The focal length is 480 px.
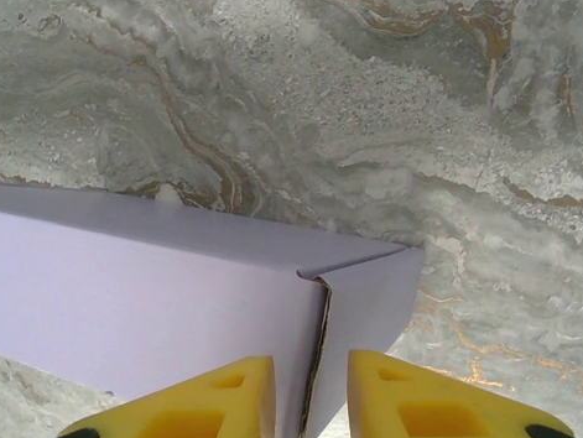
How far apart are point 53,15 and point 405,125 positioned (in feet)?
0.85

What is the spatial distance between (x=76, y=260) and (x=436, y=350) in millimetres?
169

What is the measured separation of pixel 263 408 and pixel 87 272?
0.258ft

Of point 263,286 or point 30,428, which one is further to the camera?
point 30,428

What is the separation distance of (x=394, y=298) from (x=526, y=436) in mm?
121

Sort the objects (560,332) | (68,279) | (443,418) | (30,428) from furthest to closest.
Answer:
(30,428) → (560,332) → (68,279) → (443,418)

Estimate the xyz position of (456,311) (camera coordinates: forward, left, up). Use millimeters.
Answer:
(229, -78, -44)

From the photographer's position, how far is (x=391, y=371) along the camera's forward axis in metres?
0.08

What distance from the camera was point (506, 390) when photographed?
22.1cm

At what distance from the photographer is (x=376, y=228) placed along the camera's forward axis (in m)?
0.24

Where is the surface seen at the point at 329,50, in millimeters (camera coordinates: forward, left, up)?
(253, -21, 90)

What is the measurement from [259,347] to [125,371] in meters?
0.04

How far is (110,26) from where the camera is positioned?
0.31 meters

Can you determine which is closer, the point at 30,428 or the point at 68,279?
the point at 68,279

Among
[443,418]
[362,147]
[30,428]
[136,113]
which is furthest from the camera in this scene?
[30,428]

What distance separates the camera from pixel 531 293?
0.22 m

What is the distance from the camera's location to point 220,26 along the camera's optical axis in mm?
279

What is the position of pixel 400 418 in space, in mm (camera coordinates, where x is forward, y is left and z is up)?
(69, -15, -28)

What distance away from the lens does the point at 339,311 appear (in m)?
0.12

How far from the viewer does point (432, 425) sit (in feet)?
0.24

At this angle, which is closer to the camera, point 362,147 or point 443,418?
point 443,418

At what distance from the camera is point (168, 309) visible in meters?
0.12

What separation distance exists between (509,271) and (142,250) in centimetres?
16.7
